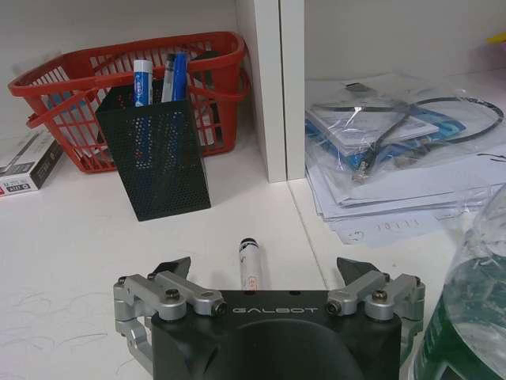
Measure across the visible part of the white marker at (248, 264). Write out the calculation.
True size ≈ 1.5 cm
Endpoints: (239, 265), (260, 264)
Size in the image = sqrt((260 - 239)^2 + (265 - 264)^2) = 21 px
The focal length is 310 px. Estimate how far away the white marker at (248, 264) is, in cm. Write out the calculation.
Distance from the camera = focal length * true size / size in the image = 310 * 1.5 / 21 = 22.1 cm
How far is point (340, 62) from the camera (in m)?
0.49
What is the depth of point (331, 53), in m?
0.48
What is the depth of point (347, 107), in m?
0.31
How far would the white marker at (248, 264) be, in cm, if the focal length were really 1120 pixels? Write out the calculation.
Distance from the camera = focal length * true size / size in the image = 1120 * 1.5 / 21 = 80.0 cm
